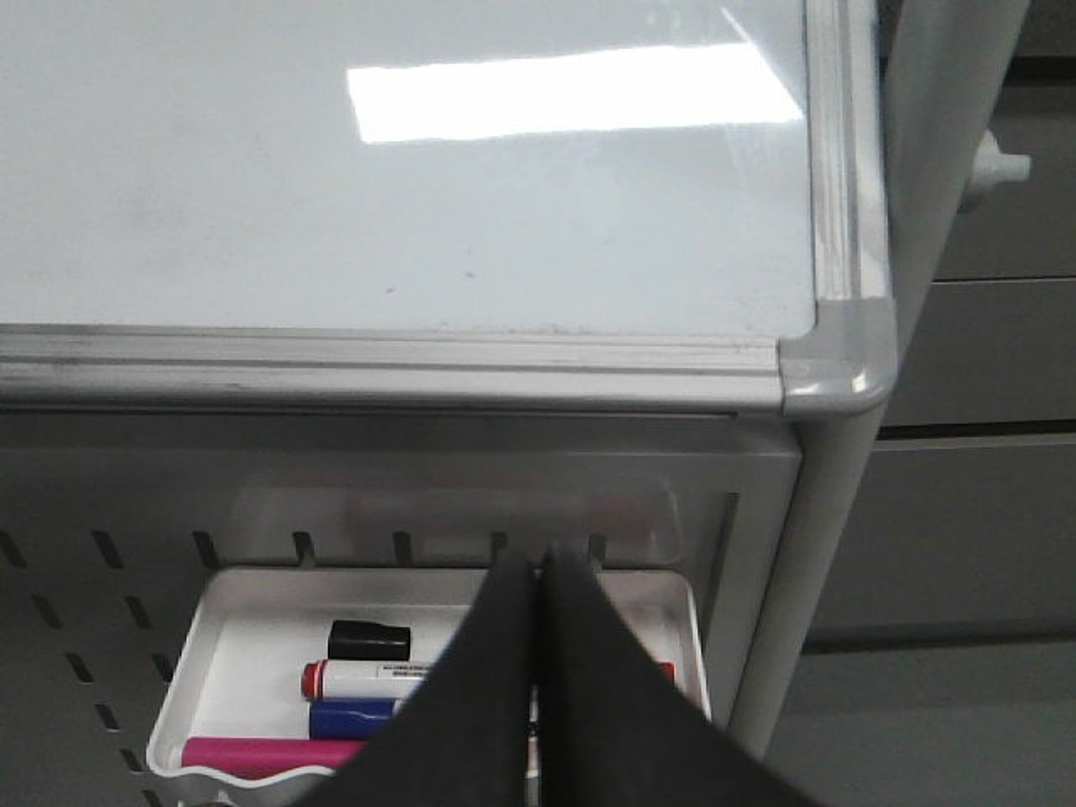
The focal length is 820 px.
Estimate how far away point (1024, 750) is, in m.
1.080
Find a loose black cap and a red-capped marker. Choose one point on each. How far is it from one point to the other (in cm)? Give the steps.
Loose black cap: at (370, 638), depth ≈ 33.6 cm
Red-capped marker: at (363, 680), depth ≈ 31.8 cm
Offset in the image plane ≈ 1.1 cm
Depth offset = 33.6 - 31.8 = 1.8 cm
Straight-line distance = sqrt(offset in the image plane^2 + depth offset^2) = sqrt(1.1^2 + 1.8^2) = 2.1 cm
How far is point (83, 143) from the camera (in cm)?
23.8
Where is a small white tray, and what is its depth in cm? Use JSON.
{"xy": [254, 606], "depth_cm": 35.3}
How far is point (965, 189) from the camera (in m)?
0.229
